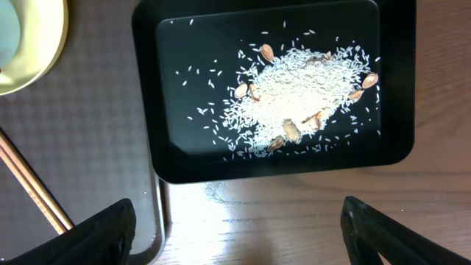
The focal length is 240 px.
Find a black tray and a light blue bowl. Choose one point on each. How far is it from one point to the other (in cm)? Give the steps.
Black tray: pixel (177, 44), depth ≈ 26.6 cm
Light blue bowl: pixel (12, 15), depth ≈ 25.8 cm
Difference across the image ≈ 18.0 cm
Depth difference = 26.6 − 25.8 = 0.8 cm
Total distance = √(difference across the image² + depth difference²) = √(18.0² + 0.8²) = 18.0 cm
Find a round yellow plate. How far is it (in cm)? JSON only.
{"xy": [43, 14], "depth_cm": 25.5}
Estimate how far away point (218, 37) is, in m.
0.265
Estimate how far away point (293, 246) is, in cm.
30.6
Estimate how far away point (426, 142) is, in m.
0.286
